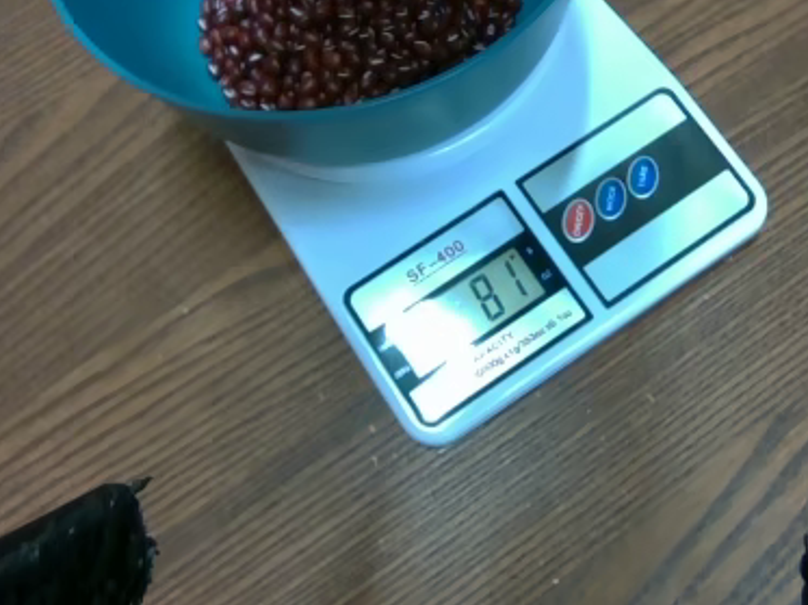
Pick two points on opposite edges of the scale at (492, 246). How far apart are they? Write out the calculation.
True size ≈ 15.2 cm
Opposite edges: (327, 305), (676, 82)
Size in the image = √((676 − 327)² + (305 − 82)²) = 414 px
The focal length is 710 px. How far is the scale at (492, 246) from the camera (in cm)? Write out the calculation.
Depth = focal length × true size / size in the image = 710 × 15.2 / 414 = 26.1 cm
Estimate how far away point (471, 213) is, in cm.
25.2
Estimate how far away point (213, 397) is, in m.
0.257
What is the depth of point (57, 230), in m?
0.284
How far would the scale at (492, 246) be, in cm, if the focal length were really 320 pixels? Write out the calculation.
Depth = focal length × true size / size in the image = 320 × 15.2 / 414 = 11.7 cm
